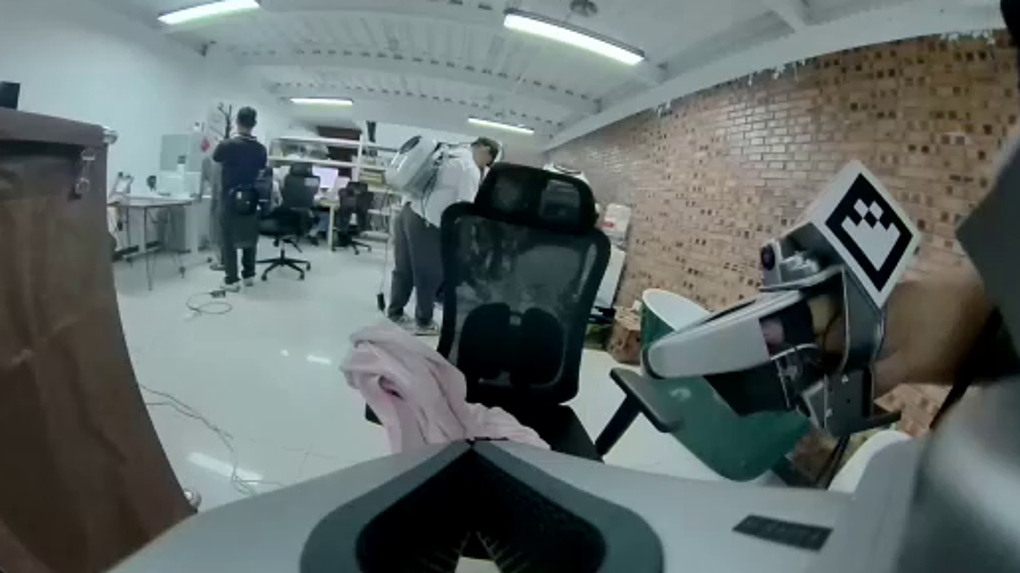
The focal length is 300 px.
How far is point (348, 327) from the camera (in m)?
2.123
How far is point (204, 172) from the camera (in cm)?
250.1
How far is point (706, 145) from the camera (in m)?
2.066
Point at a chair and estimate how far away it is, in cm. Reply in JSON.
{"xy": [526, 283], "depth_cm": 84.3}
